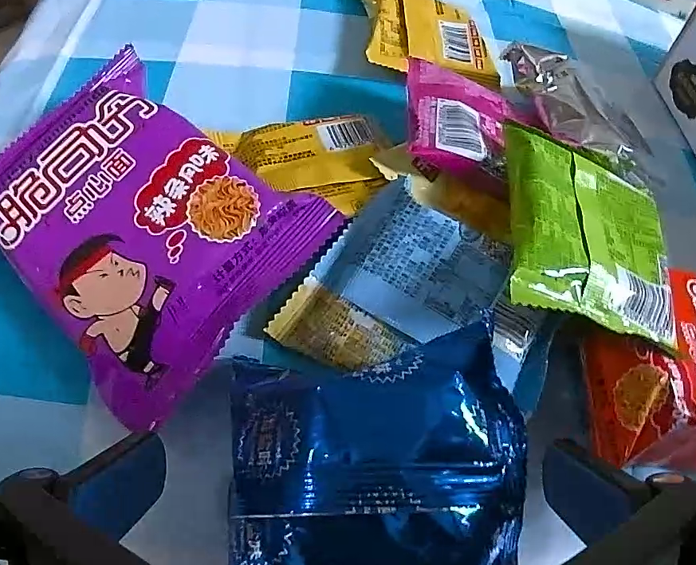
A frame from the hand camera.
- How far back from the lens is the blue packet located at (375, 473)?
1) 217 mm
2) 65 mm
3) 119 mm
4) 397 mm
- 3) 119 mm
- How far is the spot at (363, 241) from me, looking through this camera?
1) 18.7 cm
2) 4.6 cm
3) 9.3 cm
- 1) 18.7 cm
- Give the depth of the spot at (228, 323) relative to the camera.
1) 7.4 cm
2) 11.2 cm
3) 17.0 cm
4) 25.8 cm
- 3) 17.0 cm
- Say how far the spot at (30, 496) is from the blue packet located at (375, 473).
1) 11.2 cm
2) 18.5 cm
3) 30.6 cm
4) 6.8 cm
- 4) 6.8 cm
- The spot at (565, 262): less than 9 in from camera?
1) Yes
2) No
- 1) Yes
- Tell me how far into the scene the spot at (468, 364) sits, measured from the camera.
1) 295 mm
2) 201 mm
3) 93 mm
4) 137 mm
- 4) 137 mm
